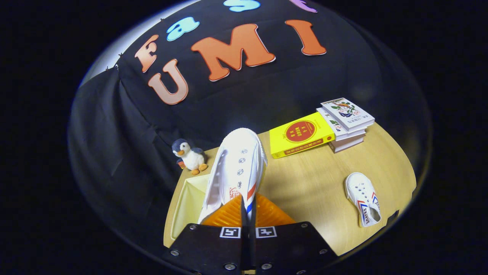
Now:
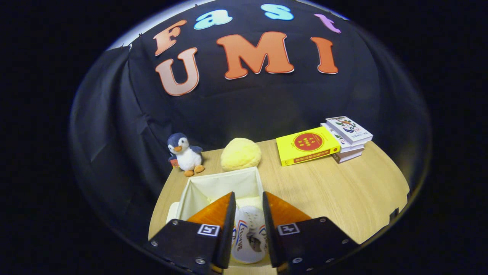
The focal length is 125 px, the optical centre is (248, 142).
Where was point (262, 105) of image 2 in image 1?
[252, 99]
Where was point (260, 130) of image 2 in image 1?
[258, 123]
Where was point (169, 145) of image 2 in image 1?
[173, 150]
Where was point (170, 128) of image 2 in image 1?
[177, 132]
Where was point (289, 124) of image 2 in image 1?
[285, 113]
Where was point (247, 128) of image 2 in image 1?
[246, 122]
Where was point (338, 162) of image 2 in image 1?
[334, 151]
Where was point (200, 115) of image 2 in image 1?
[199, 118]
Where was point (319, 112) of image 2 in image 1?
[316, 96]
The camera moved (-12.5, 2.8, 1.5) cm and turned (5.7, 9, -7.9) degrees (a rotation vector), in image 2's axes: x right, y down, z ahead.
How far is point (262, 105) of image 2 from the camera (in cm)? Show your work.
Match in image 1: (252, 99)
Lens distortion: too large to triangulate
Depth by eye ≈ 65.3 cm
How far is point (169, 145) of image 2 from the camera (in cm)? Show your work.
Match in image 1: (173, 150)
Lens distortion: too large to triangulate
Depth by eye ≈ 48.8 cm
